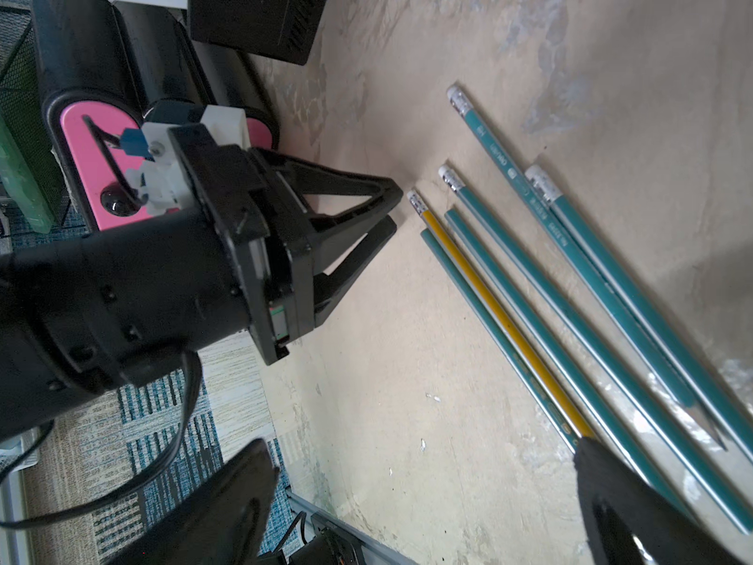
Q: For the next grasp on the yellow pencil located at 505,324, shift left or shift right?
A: Right
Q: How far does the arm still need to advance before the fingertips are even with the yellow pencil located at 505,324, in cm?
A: 8.1 cm
